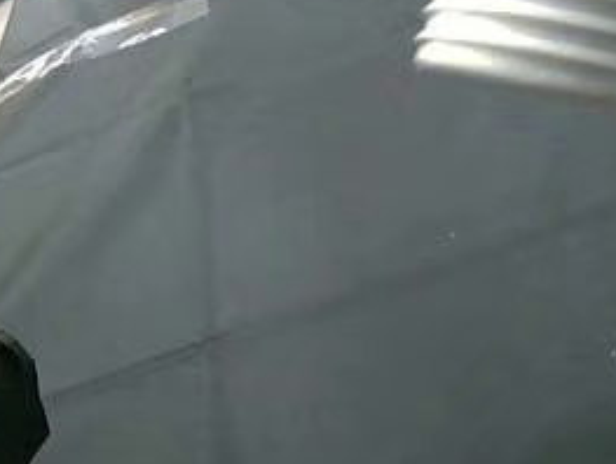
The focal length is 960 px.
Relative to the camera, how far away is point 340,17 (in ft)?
1.740

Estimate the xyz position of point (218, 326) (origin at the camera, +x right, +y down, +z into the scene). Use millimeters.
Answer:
(-32, 34, 338)

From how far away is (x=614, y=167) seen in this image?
0.336 metres

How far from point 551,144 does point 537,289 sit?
0.270ft

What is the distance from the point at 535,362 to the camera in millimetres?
276

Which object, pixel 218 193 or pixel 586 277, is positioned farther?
pixel 218 193

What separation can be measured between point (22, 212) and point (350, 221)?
0.614 ft

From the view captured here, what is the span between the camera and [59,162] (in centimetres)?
49.7

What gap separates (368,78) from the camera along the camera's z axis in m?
0.457

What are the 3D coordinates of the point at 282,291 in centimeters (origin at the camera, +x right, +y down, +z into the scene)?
(-0.9, 2.2, 34.2)

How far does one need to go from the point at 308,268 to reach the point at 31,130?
0.869 ft

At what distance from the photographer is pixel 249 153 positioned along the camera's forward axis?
434 mm

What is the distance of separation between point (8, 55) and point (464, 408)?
1.697 feet

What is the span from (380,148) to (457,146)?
35 mm

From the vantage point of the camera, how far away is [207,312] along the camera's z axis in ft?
1.143

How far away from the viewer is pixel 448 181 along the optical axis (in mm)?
364

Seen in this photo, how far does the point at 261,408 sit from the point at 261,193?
12.8 cm

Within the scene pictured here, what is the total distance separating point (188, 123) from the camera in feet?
1.590

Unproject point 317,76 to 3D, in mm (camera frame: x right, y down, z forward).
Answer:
(4, -77, 478)
